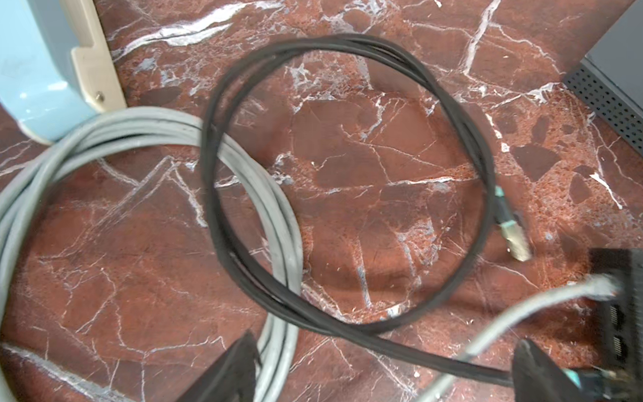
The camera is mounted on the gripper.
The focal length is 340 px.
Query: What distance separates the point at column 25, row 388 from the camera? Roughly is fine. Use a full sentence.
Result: In camera coordinates, the point at column 25, row 388 has a depth of 23 centimetres.
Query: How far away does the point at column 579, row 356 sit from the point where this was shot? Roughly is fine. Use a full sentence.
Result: Along the camera's viewing axis, the point at column 579, row 356 is 18 centimetres out.
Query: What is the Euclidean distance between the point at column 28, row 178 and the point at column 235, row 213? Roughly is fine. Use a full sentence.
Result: A straight line from the point at column 28, row 178 to the point at column 235, row 213 would be 12 centimetres long.
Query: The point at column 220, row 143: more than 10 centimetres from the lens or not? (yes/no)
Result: yes
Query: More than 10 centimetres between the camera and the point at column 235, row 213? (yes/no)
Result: yes
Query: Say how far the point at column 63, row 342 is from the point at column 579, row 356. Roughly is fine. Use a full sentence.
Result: As the crow flies, the point at column 63, row 342 to the point at column 579, row 356 is 30 centimetres.
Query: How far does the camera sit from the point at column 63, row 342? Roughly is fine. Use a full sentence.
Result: From the viewpoint of this photo, the point at column 63, row 342 is 23 centimetres away.
